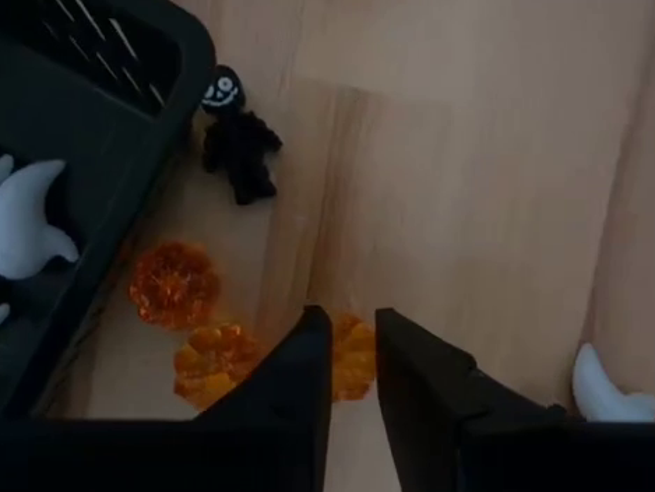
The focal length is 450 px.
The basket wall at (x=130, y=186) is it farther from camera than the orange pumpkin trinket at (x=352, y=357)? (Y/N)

N

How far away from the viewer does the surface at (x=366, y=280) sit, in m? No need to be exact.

0.13 m.

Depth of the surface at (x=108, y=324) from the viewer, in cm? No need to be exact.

Somewhere near 12 cm.

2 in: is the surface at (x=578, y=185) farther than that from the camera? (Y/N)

Y

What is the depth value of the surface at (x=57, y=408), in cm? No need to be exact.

Its depth is about 12 cm.

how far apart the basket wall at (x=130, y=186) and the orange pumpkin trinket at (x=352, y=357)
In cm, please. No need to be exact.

About 7 cm, straight-line.

